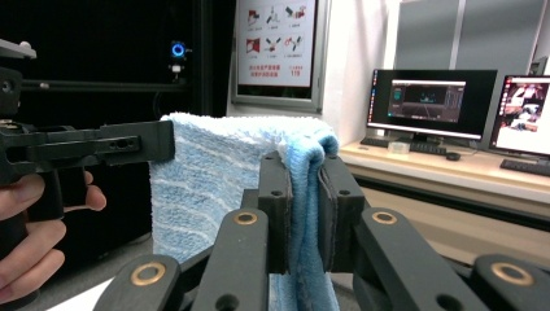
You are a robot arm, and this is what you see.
Find the depth of the spot at (x=203, y=60). Give it in m.
=> 1.49 m
Is distance camera to the spot at (x=91, y=270) smaller than 3 m?
=> yes
Is the spot at (x=363, y=130) more than 0.9 m from where the picture was taken?
=> yes
